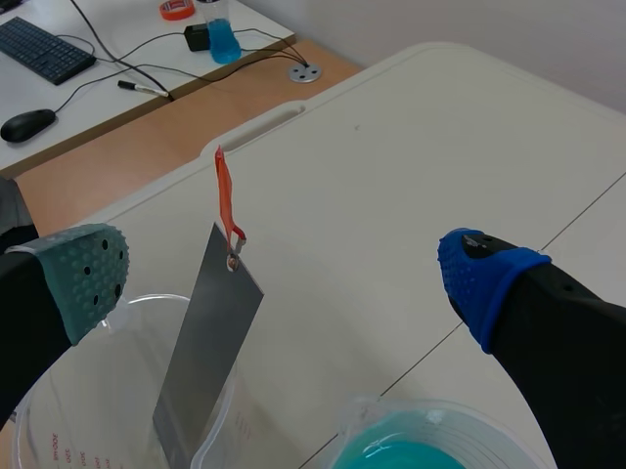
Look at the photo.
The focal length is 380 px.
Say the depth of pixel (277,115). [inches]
16.2 inches
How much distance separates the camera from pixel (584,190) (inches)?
12.5 inches
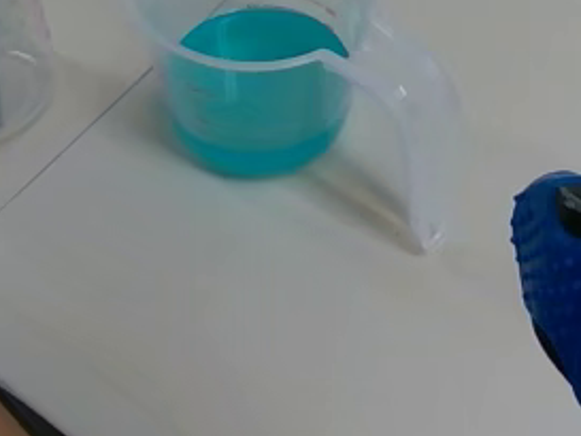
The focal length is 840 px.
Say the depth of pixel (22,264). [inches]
13.2 inches
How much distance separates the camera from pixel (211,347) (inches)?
12.5 inches
